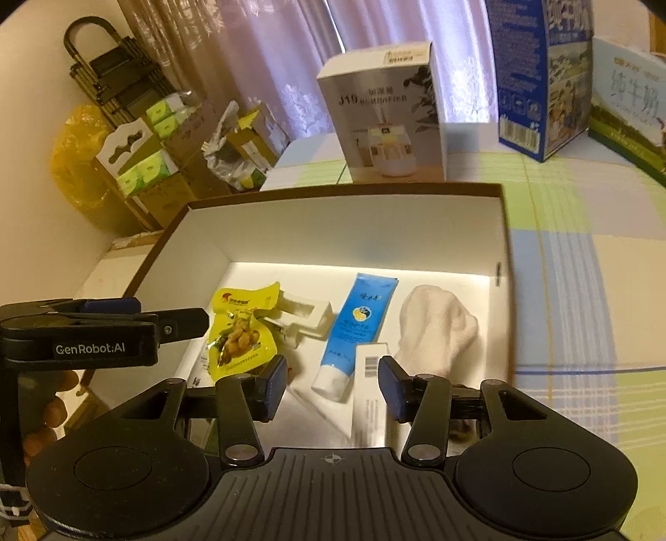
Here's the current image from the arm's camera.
| Euclidean point (259, 60)–point (320, 124) (centimetres) | 44.7 |
| depth to point (267, 404) (centimetres) | 9.2 |
| point (309, 122) depth value (centimetres) | 137.6 |
| closer to viewer point (533, 143) vs point (499, 318) | point (499, 318) |
| point (259, 60) observed depth (centimetres) | 113.4 |
| point (562, 346) distance from viewpoint (centimetres) | 22.0 |
